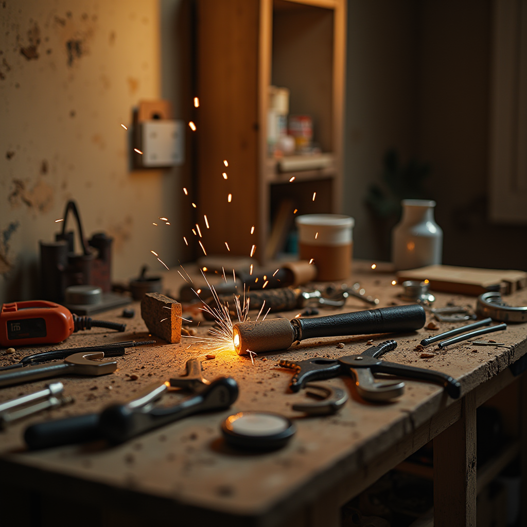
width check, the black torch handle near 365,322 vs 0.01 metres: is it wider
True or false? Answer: true
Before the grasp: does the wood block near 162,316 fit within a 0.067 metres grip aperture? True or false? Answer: true
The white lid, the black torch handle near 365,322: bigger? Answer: the black torch handle
